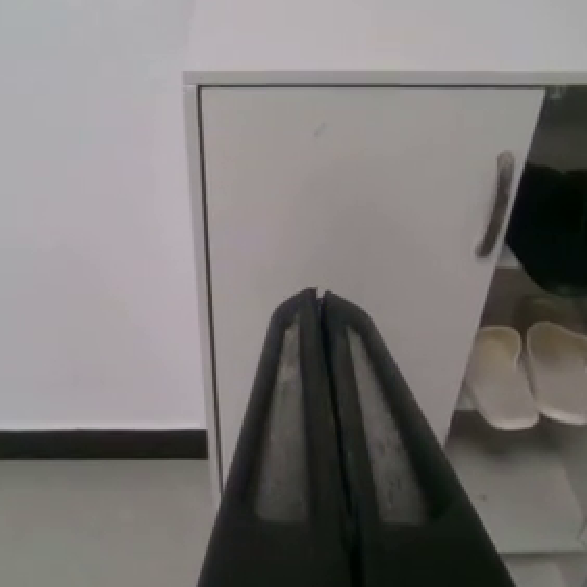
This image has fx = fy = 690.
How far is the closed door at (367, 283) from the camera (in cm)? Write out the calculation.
Real size ≈ 22.5 cm
Edge pixels: (209, 283), (490, 283)
Size in the image = 490 - 209 = 281 px
Depth = focal length * real size / size in the image = 690 * 22.5 / 281 = 55.2 cm
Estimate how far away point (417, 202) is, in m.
0.500
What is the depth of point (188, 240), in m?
0.825
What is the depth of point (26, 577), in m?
0.959
